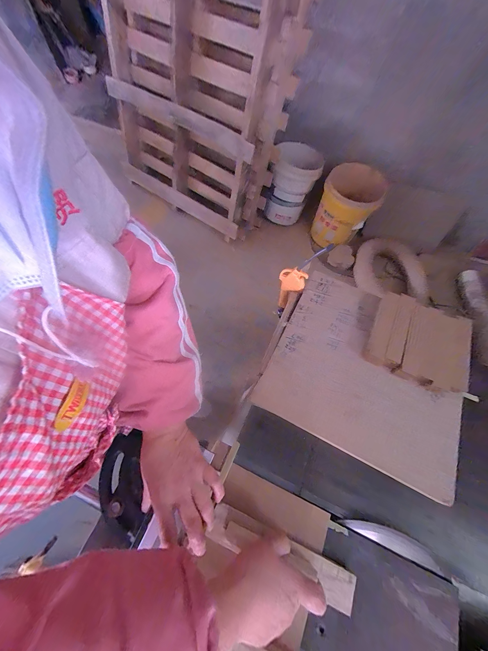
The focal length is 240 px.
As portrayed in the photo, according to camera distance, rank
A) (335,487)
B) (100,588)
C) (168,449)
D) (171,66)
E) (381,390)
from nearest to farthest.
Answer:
(100,588)
(168,449)
(335,487)
(381,390)
(171,66)

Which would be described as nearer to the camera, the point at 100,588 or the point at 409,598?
the point at 100,588

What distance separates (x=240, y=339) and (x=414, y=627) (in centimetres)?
112.5

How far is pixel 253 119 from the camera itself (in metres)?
1.166

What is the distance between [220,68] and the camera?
1145 millimetres

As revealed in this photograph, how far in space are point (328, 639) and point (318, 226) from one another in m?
1.647

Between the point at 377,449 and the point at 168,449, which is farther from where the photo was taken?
the point at 377,449

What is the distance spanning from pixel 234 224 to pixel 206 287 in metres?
0.420

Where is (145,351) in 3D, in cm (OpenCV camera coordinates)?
(-11.7, 3.2, 29.0)

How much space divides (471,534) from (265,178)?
1.662 m

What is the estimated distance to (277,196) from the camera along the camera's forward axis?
4.963 ft

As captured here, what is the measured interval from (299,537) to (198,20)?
1886 mm

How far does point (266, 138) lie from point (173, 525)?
5.362 ft

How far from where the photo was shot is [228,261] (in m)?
1.608

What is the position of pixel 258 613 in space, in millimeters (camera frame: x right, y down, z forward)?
(14, 290, 244)

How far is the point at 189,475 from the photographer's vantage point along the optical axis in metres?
0.318

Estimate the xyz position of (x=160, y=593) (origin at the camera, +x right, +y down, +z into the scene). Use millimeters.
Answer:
(-71, 227, 206)

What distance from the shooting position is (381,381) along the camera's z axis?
43.9cm

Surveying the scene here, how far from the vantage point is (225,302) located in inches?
60.01

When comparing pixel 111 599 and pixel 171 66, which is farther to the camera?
pixel 171 66

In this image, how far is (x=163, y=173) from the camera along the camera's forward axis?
1618mm

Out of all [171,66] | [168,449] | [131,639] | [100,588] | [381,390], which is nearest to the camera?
[131,639]

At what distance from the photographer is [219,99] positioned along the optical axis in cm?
121.5
